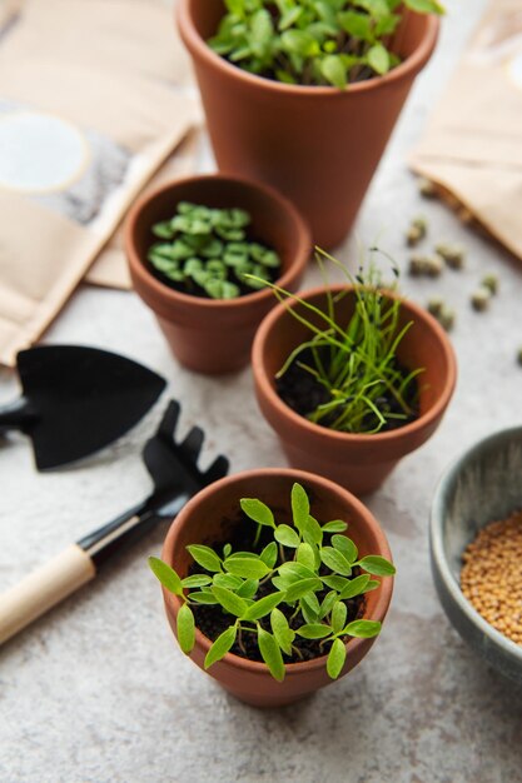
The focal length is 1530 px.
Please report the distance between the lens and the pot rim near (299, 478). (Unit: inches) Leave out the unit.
18.6
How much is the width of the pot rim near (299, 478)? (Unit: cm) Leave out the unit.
6.6
